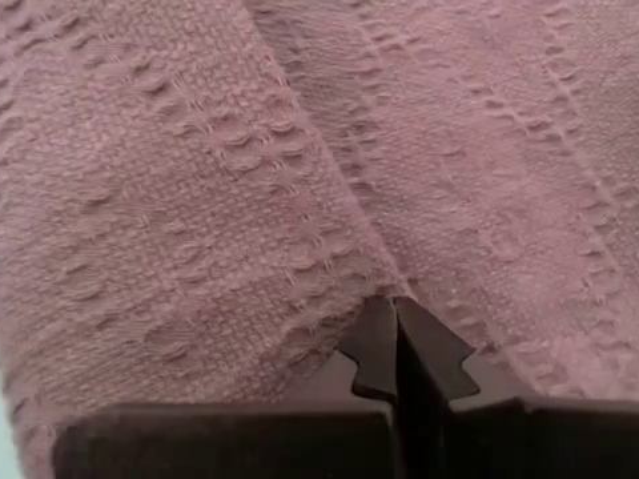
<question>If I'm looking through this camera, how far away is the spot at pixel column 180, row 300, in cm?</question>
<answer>12.3 centimeters</answer>
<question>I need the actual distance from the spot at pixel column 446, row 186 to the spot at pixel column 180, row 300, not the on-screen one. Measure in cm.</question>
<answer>9.8 centimeters</answer>
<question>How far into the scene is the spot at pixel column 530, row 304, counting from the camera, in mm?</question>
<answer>136 millimeters</answer>
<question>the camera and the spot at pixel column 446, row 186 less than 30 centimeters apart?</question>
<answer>yes</answer>
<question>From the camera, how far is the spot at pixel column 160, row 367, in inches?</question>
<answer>4.6 inches</answer>
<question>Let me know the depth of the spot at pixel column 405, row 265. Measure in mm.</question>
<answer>141 millimeters</answer>
